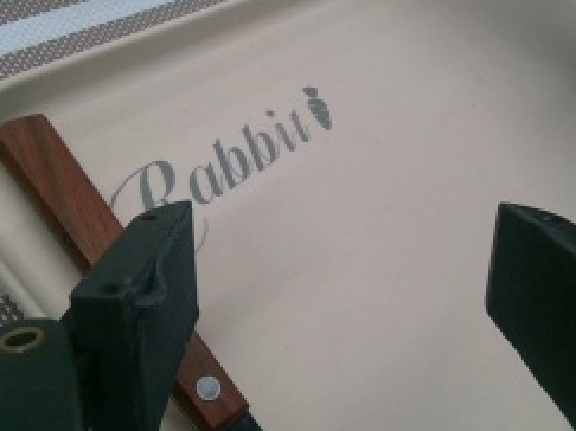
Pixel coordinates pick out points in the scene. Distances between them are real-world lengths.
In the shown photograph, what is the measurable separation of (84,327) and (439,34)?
0.239 metres

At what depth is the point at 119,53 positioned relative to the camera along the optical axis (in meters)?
0.166

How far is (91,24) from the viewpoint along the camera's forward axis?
0.182 metres

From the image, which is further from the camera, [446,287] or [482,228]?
[482,228]

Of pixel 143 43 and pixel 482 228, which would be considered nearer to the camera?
pixel 143 43

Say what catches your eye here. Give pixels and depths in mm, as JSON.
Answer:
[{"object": "wooden-handled knife", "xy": [77, 209], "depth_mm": 134}]

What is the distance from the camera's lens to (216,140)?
0.174 m

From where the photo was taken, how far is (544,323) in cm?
8.6

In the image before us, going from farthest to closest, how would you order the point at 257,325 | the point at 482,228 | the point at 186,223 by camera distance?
the point at 482,228 → the point at 257,325 → the point at 186,223

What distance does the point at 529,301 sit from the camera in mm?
90

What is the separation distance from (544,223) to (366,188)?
103 mm

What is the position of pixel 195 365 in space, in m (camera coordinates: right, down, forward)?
(-0.022, 0.037, 0.124)

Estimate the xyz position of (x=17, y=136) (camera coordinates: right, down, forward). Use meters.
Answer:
(-0.073, -0.021, 0.139)

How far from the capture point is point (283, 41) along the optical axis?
21.0 cm

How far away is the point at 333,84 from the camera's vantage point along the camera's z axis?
21.0 centimetres

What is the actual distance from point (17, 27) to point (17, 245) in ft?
0.265

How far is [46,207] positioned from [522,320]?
11.5 centimetres

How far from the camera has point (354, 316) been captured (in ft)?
0.530
